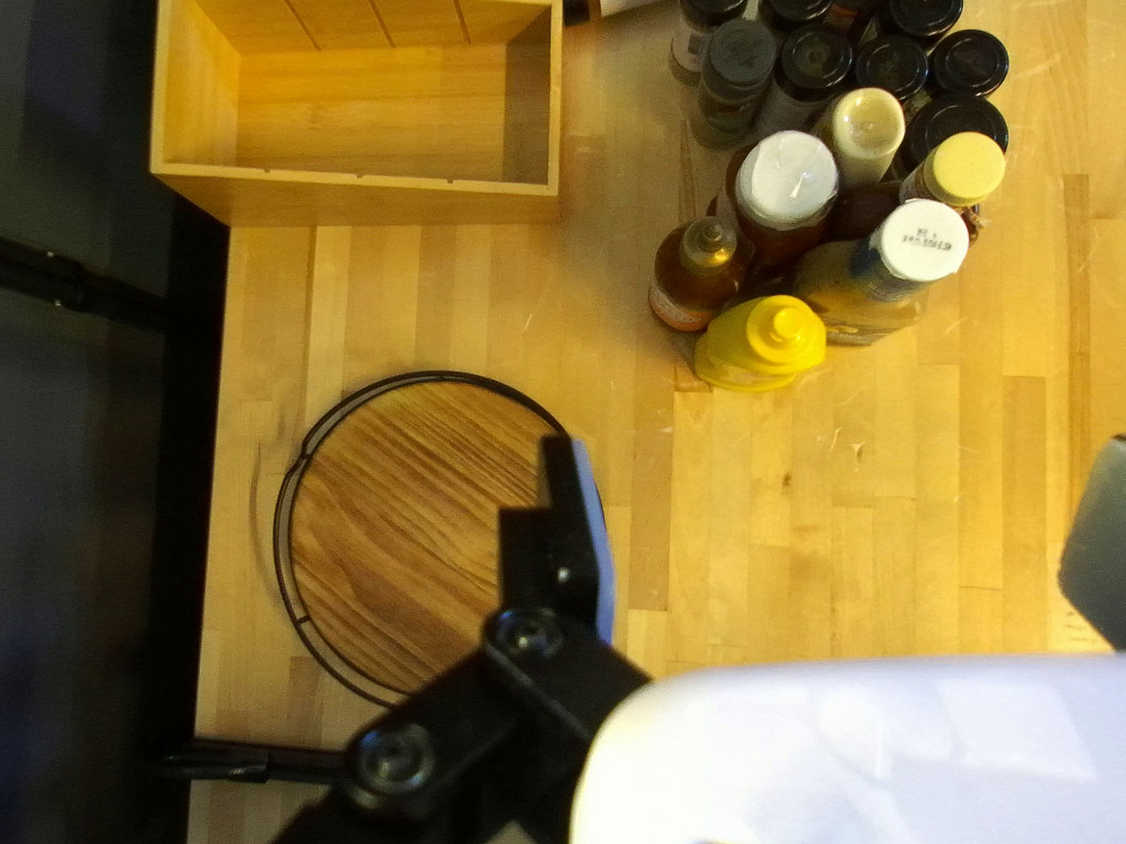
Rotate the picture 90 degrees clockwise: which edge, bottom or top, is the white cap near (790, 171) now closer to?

bottom

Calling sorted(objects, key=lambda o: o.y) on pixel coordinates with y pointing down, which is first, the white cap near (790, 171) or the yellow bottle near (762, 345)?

the white cap

